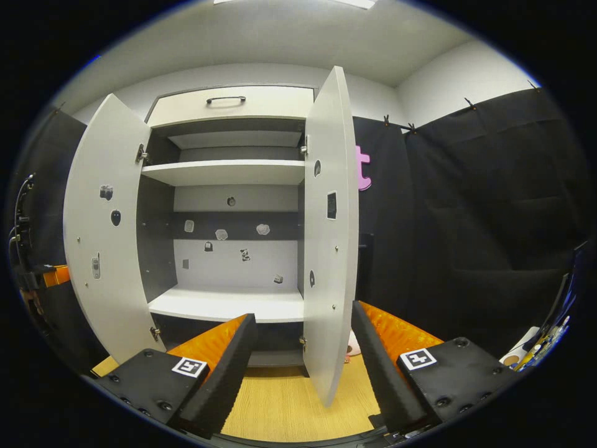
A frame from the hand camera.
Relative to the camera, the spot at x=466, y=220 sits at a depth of 0.750 m.
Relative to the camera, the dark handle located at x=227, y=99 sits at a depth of 0.438 m.
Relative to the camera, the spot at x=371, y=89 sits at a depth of 1.500 m.
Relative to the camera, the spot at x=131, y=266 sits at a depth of 0.349 m.
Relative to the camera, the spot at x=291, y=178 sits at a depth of 0.632 m.
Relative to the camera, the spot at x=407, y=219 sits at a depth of 1.012 m.
